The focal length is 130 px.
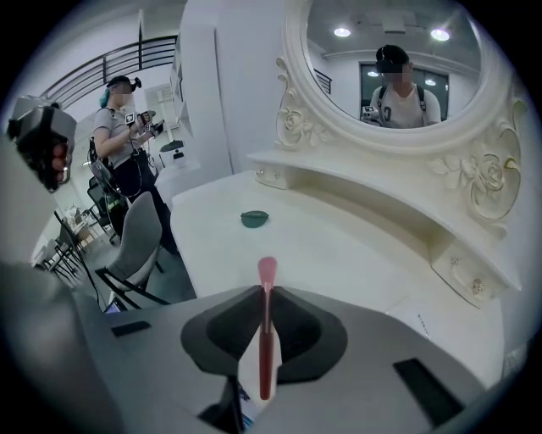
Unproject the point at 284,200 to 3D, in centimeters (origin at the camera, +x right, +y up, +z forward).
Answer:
(4.0, 5.9, 32.7)

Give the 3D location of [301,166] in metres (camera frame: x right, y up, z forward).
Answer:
(0.073, 0.128, 0.271)

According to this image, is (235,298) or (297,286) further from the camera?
(297,286)

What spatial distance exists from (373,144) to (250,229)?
0.323 metres

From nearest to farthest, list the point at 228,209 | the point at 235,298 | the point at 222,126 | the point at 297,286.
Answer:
the point at 235,298 → the point at 297,286 → the point at 228,209 → the point at 222,126

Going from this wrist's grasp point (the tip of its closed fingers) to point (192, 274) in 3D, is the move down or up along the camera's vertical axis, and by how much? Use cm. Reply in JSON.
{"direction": "down", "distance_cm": 2.4}

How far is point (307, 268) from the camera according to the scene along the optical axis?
169 mm

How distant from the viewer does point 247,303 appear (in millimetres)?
82

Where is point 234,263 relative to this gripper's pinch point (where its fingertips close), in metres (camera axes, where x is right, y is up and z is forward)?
(-0.044, -0.007, 0.078)

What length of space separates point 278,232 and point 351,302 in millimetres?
156

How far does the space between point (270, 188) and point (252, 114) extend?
47.4cm

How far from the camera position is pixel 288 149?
410mm

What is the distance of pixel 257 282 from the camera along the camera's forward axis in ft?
0.519

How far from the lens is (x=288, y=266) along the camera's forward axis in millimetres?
174

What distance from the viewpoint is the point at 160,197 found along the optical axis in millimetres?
780

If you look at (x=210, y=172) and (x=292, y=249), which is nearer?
(x=292, y=249)

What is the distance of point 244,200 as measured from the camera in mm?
343

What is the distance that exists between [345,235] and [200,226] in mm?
294

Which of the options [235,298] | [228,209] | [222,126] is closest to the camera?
[235,298]

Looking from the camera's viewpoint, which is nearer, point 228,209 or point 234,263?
point 234,263

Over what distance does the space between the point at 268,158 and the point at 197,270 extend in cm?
32.7

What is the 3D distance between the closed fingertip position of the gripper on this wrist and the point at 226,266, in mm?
93

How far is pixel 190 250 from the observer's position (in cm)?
20.8

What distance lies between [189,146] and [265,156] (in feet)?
4.494

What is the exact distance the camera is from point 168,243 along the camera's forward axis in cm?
100.2

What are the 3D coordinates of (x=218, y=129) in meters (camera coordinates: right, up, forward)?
(-0.371, 0.693, 0.787)

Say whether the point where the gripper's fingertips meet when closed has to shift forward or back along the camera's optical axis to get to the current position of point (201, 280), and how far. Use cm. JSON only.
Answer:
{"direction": "forward", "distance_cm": 5.5}
